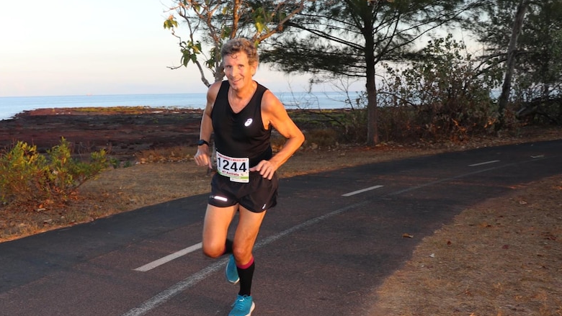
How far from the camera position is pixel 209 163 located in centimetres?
443

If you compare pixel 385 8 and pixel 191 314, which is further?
pixel 385 8

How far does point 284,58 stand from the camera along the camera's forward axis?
18602mm

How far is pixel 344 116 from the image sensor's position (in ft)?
74.6

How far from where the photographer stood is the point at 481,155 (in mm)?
16585

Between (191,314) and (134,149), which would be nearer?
(191,314)

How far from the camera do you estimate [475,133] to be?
70.8 feet

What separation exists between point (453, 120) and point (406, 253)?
15039 mm

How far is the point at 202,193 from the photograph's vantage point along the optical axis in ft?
36.1

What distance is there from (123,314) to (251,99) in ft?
6.78

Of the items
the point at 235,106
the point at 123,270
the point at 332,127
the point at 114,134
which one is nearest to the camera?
the point at 235,106

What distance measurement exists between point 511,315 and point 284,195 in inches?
245

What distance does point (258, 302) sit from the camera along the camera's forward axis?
475 centimetres

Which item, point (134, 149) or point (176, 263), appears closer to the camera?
point (176, 263)

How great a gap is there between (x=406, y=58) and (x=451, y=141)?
3.82 meters

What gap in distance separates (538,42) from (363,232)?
21209 mm

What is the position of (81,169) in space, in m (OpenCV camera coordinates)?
(-3.51, 0.20, 9.63)

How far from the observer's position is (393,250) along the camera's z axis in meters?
6.41

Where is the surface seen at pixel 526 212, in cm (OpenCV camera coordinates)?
(372, 83, 825)

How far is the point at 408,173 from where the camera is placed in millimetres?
13073

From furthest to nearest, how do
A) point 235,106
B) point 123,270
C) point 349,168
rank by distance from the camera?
1. point 349,168
2. point 123,270
3. point 235,106

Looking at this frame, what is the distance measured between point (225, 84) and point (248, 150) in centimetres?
57

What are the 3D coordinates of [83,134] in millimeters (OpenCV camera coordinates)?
(-14271, -1716, 39444)
